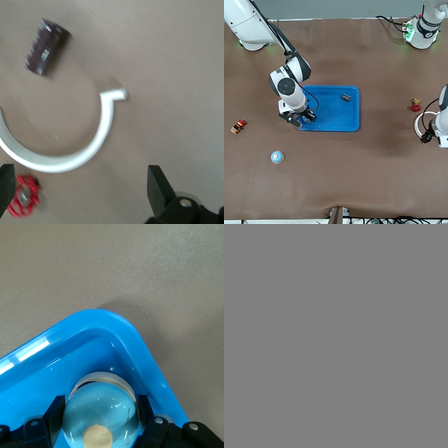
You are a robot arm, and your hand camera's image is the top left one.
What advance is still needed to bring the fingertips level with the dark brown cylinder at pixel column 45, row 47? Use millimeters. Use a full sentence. In the gripper's forward direction, the gap from the tips to the dark brown cylinder at pixel column 45, row 47 measures 103mm.
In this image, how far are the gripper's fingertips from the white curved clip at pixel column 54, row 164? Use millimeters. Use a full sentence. Right now, the white curved clip at pixel column 54, row 164 is 138mm from the gripper tips.
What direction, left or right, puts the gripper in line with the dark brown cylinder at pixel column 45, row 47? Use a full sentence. Relative to the gripper, the dark brown cylinder at pixel column 45, row 47 is on the left.
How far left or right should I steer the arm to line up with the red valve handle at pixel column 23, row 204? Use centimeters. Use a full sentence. The arm's lateral step to align the jaws with the red valve handle at pixel column 23, row 204 is 8.2cm left.
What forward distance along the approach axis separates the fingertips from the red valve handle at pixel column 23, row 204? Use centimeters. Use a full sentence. Measured along the approach axis, the fingertips are short of the red valve handle at pixel column 23, row 204 by 11.5cm.
